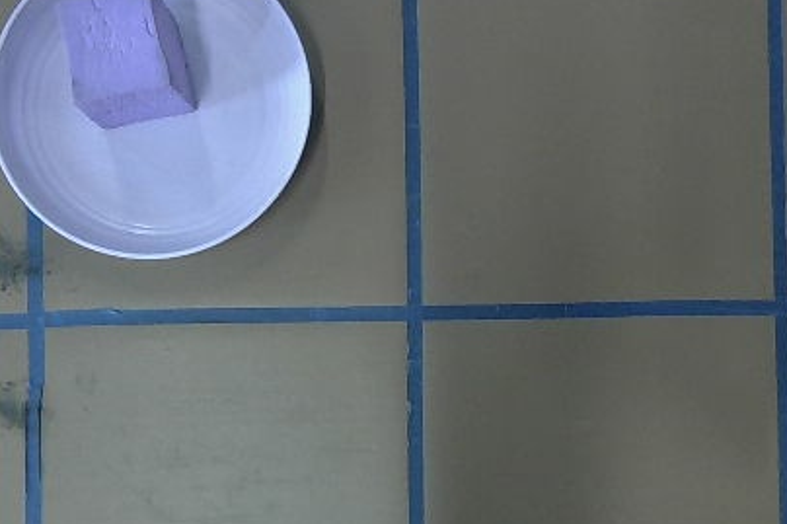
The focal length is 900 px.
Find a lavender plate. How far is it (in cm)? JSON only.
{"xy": [217, 187], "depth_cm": 57.6}
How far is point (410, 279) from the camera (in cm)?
58.3
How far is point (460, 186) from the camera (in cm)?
58.7
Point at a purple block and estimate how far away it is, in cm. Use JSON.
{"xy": [125, 57], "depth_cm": 51.9}
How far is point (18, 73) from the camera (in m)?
0.562
